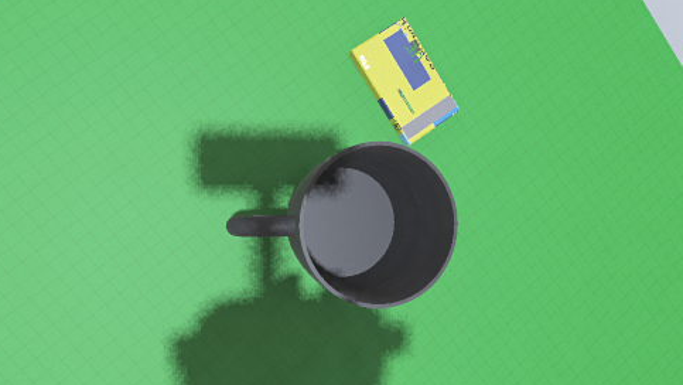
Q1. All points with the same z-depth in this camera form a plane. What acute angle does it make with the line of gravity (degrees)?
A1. Approx. 74 deg.

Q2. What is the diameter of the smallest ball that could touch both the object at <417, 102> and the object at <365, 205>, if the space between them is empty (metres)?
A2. Approx. 0.026 metres.

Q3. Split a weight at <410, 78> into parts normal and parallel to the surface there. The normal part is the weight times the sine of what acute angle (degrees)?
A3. Approx. 90 deg.

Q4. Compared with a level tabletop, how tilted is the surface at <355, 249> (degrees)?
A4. Approx. 0 deg.

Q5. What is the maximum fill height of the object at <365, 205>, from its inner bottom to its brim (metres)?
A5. Approx. 0.066 metres.

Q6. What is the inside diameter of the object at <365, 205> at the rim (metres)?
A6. Approx. 0.074 metres.

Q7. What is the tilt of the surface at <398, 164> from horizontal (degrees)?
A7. Approx. 87 deg.

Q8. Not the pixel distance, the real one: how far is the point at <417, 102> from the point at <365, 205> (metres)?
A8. Approx. 0.069 metres.

